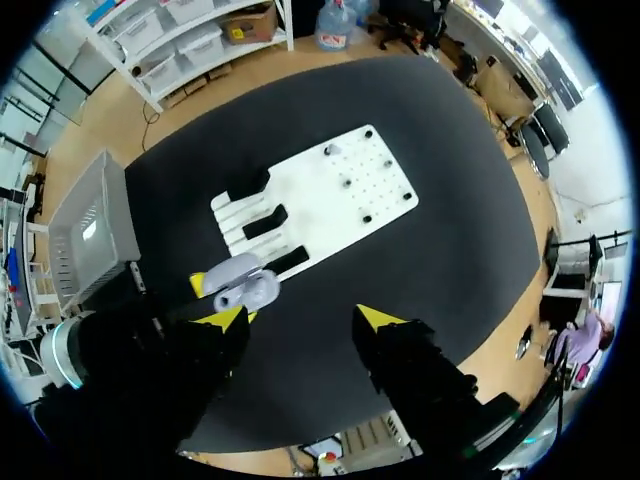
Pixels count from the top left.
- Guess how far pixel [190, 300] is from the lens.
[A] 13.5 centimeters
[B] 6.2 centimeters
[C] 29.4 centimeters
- C
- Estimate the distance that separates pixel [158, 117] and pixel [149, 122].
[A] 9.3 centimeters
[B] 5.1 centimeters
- A
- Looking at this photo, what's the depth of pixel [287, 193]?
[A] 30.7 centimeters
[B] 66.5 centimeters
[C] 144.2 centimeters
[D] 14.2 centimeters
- A
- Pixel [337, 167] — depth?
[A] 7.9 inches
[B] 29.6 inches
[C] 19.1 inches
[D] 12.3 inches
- D
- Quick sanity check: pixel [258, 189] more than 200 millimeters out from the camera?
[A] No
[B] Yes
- B
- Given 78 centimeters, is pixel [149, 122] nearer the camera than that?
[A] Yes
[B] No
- B
